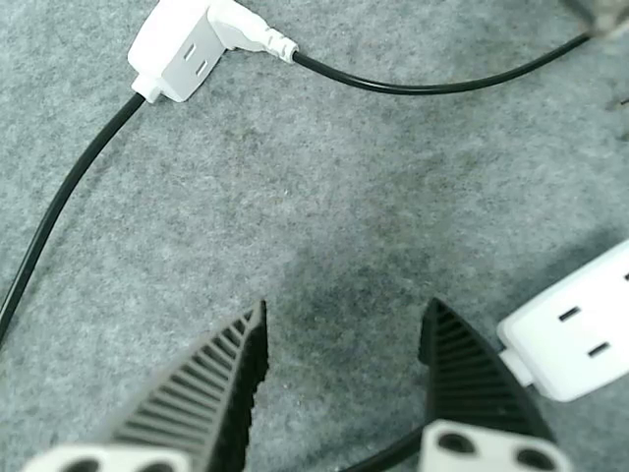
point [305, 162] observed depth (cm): 17.2
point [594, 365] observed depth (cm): 13.0
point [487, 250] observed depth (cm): 15.6
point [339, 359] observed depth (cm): 15.3
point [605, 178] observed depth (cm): 15.5
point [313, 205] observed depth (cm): 16.7
